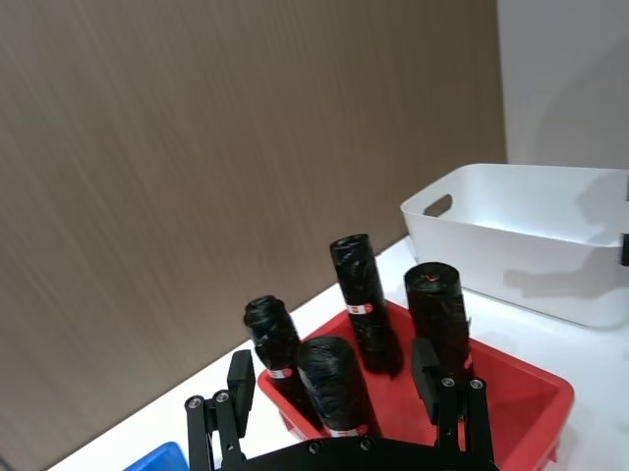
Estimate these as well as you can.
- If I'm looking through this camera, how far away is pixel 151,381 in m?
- 0.525 m.
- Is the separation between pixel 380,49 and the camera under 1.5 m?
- Yes.
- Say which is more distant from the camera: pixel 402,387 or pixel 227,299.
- Pixel 227,299.
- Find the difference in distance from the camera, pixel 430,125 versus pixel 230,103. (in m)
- 0.218 m.
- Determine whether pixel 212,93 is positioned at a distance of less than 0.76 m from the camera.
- Yes.
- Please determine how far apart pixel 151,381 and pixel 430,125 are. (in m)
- 0.630 m.
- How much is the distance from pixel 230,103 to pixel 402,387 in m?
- 0.409 m.
